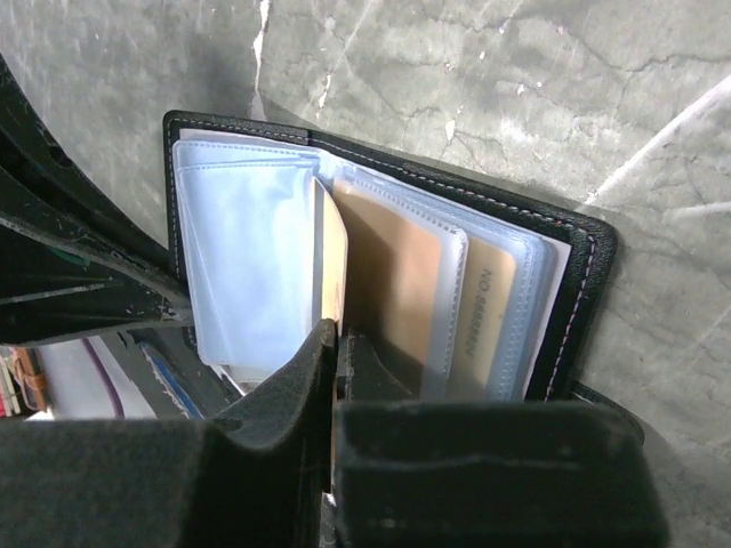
- Please report the distance between the lens and the surface at [21, 359].
(a) 148.1 cm
(b) 105.7 cm
(c) 75.4 cm
(d) 207.6 cm
- (c) 75.4 cm
- From the surface at [21, 359], how far is the surface at [452, 354]?
(a) 83.9 cm
(b) 46.8 cm
(c) 268.7 cm
(d) 150.1 cm
- (a) 83.9 cm
- Tell me the distance between the camera and the surface at [129, 263].
(a) 4.4 cm
(b) 9.0 cm
(c) 18.6 cm
(d) 2.1 cm
- (c) 18.6 cm
